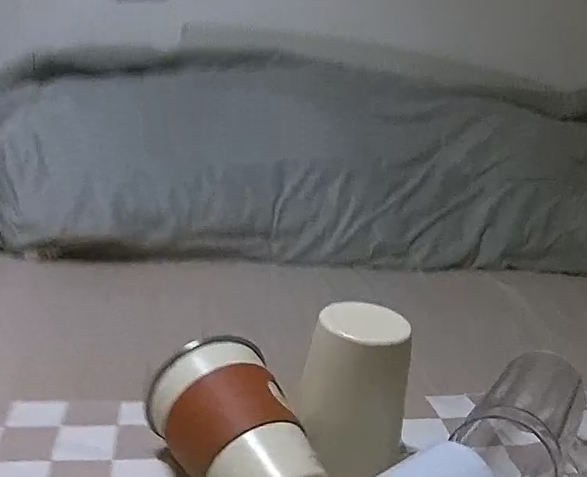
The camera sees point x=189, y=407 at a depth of 30.0 cm.
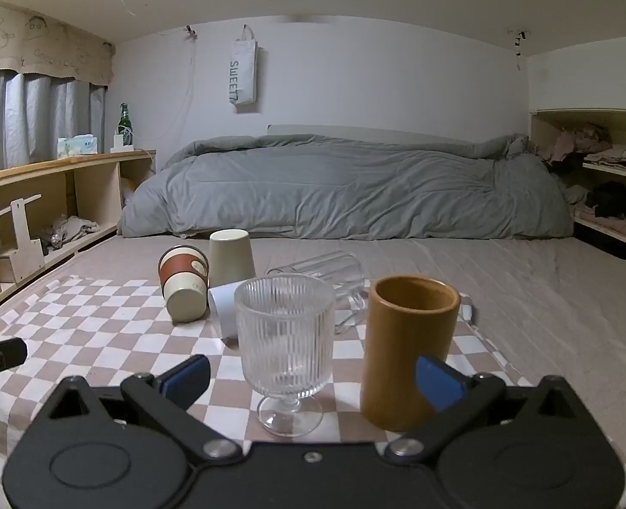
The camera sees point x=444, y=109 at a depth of 132.3 cm.
